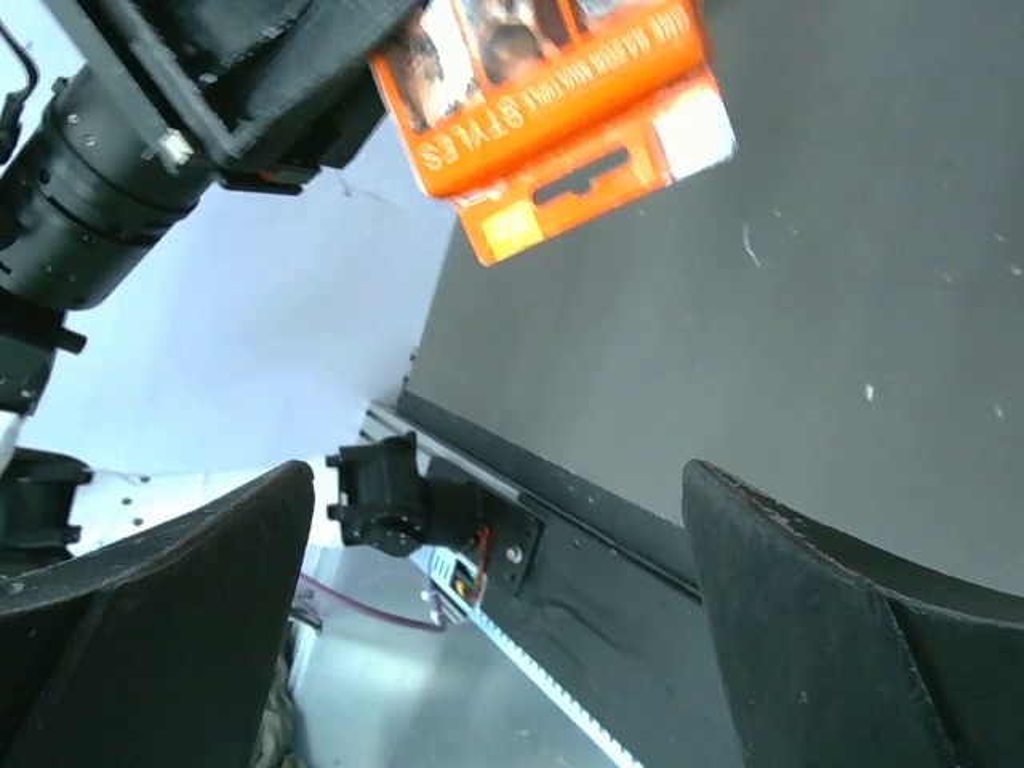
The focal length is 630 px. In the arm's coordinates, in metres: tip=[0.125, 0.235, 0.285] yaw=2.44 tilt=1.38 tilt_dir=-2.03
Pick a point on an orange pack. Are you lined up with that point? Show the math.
Orange pack: at (546, 112)
Where the gripper would land, going straight down: (925, 564)
Gap right in the picture ≈ 0.013 m (measured in the arm's xy plane; from this camera angle, the point appears left of the landing spot)
Gap up in the picture ≈ 0.109 m
Picture right, in the arm's axes = (cos(yaw), sin(yaw)) = (cos(2.44), sin(2.44)) = (-0.764, 0.645)
Picture up, in the arm's axes = (-sin(yaw), cos(yaw)) = (-0.645, -0.764)
Move = gap right · picture right + gap up · picture up = 0.013 · (-0.764, 0.645) + 0.109 · (-0.645, -0.764) = (-0.080, -0.075) m
Goal = tip + move = (0.125, 0.235) + (-0.080, -0.075) = (0.045, 0.160) m
Length of the move = √((-0.080)² + (-0.075)²) = 0.110 m
Lined up (within 0.02 m)? 0.110 ≥ 0.02, so no
